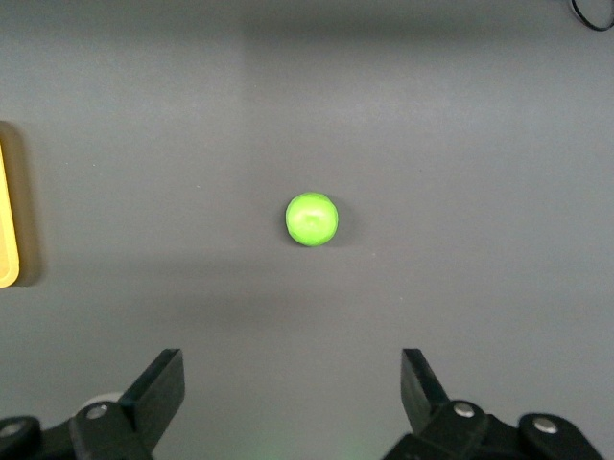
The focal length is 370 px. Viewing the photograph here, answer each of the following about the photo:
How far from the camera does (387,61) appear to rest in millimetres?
531

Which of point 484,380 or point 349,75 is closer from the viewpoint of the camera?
point 349,75

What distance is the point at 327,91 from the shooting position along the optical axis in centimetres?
54.1

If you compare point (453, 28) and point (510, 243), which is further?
point (510, 243)

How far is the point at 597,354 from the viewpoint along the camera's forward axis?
611mm

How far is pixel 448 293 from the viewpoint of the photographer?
0.598 meters

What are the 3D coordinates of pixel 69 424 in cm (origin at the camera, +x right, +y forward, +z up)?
(-6.6, 10.2, -5.3)

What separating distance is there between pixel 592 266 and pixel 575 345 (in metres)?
0.136

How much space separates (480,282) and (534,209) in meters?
0.139

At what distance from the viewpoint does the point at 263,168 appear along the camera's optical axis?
0.567 m

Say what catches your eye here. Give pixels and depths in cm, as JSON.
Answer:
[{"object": "tray", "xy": [9, 240], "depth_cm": 57.5}, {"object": "apple", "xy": [313, 219], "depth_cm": 51.3}]

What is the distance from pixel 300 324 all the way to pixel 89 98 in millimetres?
480

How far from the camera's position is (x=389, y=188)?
1.861 ft

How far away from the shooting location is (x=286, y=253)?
0.593 m

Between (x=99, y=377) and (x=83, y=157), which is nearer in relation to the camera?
(x=83, y=157)

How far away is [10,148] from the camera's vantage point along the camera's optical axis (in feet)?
1.877

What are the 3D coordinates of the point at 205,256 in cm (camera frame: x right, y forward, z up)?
(-16.7, 59.8, -4.0)

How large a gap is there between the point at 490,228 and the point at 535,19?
0.301 meters
